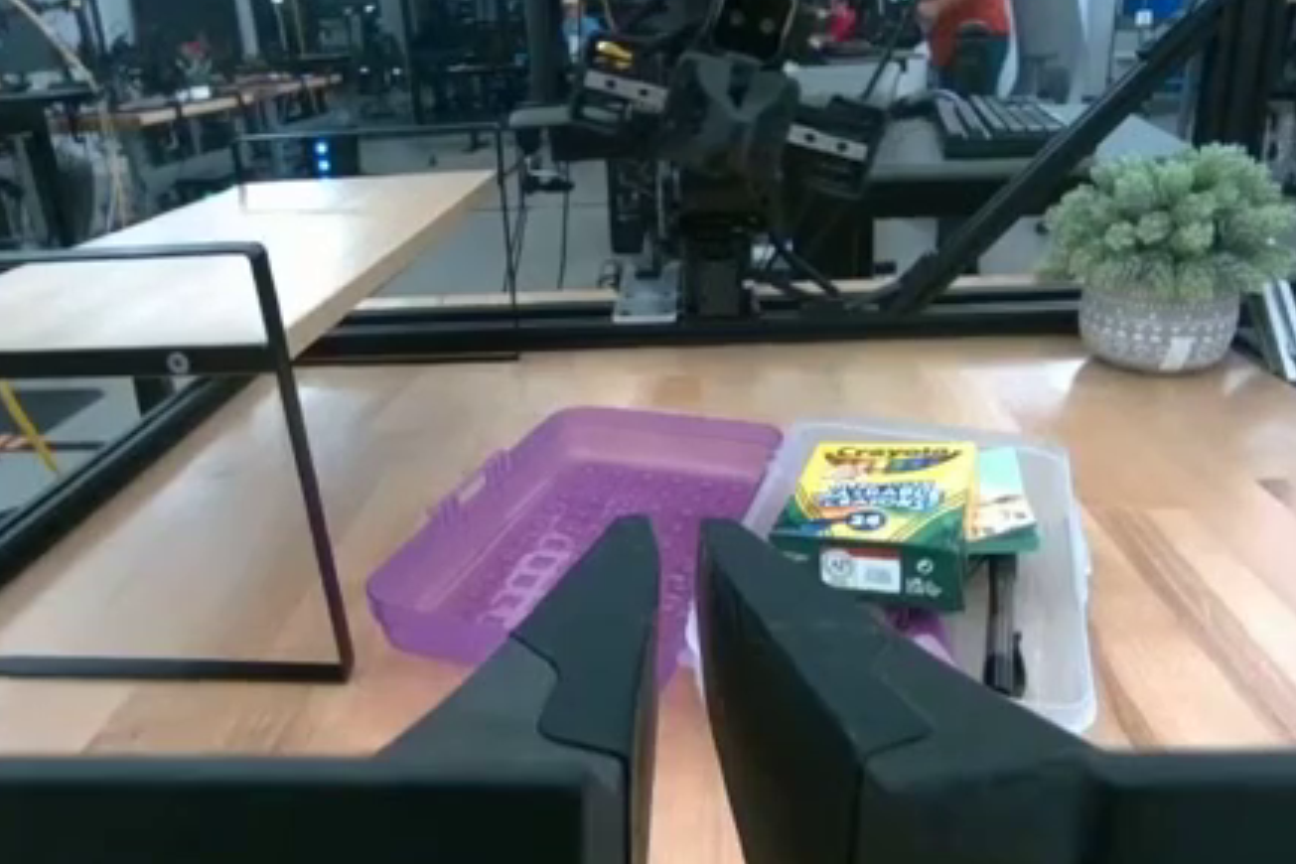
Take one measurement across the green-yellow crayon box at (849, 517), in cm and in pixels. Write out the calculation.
Real size ≈ 7.1 cm
Edge pixels: (780, 512), (964, 527)
Size in the image = √((964 - 780)² + (527 - 512)²) = 185 px
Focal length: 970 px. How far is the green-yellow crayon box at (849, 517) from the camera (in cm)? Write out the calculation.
Depth = focal length · real size / size in the image = 970 · 7.1 / 185 = 37.2 cm
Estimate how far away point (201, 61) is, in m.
3.87
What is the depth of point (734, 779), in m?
0.09
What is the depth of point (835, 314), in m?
0.74
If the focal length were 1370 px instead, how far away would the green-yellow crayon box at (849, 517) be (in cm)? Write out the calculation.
Depth = focal length · real size / size in the image = 1370 · 7.1 / 185 = 52.6 cm
